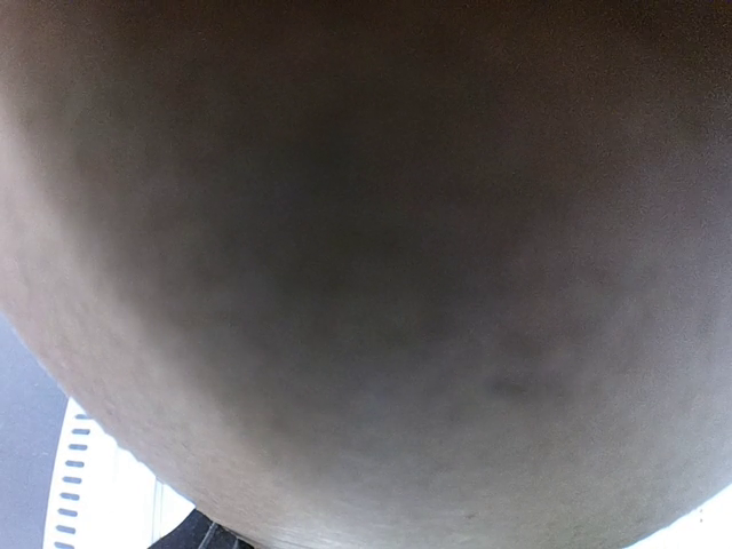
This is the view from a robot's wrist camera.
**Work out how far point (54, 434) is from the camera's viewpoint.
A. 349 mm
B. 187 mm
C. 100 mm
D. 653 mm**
B

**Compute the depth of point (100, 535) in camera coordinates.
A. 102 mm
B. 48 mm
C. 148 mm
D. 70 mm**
C

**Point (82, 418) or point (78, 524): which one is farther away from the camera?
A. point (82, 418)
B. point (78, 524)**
A

